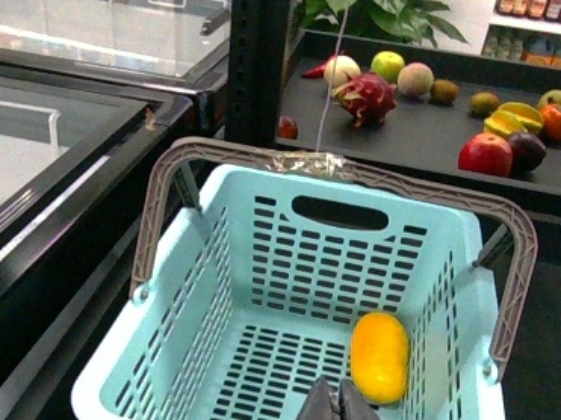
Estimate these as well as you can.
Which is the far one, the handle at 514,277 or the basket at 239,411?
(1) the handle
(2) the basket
(2) the basket
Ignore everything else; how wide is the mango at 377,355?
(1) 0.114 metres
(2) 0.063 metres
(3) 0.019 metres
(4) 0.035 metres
(2) 0.063 metres
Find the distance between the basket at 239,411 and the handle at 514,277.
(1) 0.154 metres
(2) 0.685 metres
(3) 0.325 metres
(3) 0.325 metres
